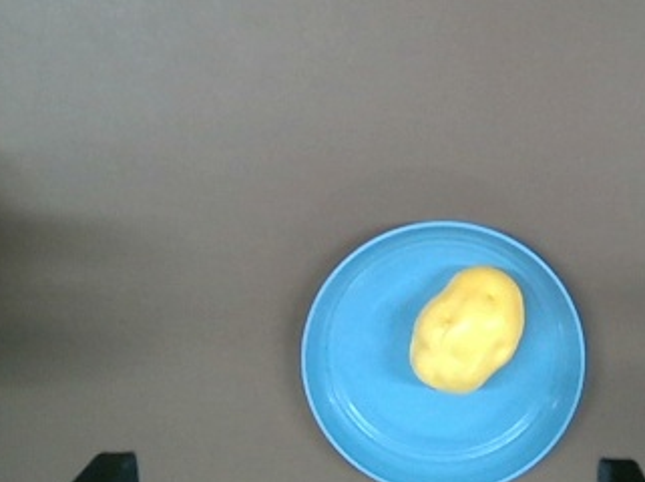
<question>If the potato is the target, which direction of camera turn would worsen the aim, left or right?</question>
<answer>Left</answer>
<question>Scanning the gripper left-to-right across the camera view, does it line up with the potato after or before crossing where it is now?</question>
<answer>After</answer>
